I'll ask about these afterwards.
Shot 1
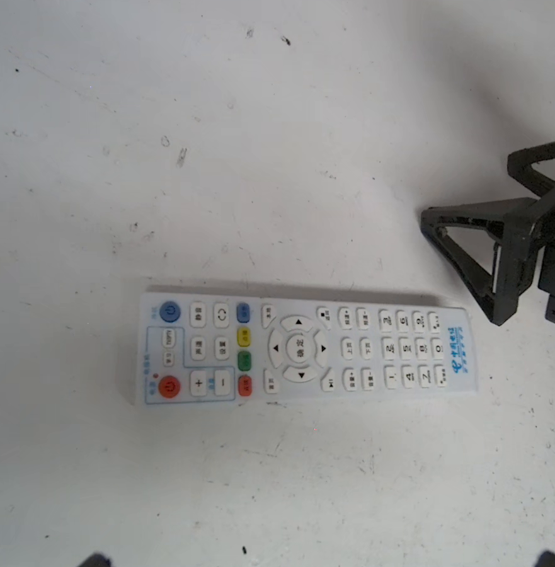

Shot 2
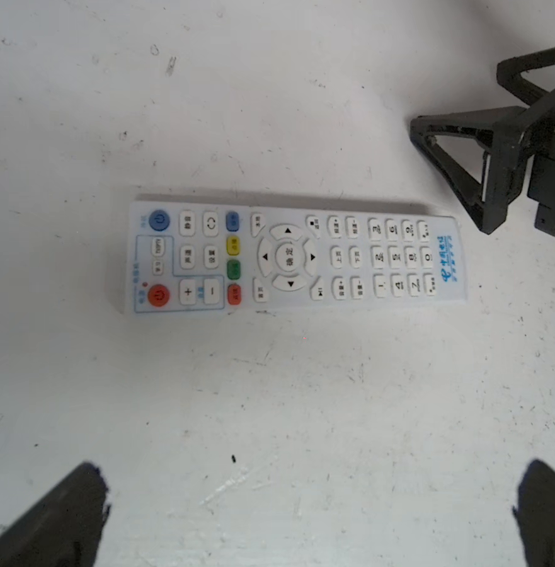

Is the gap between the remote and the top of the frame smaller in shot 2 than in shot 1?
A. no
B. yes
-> B
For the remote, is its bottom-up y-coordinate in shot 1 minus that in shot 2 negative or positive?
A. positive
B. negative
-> B
